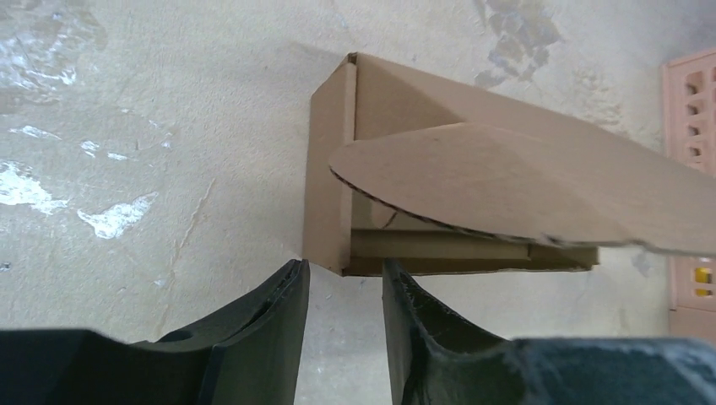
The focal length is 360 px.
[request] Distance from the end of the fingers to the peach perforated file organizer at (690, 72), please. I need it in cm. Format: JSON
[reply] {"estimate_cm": 42.7}
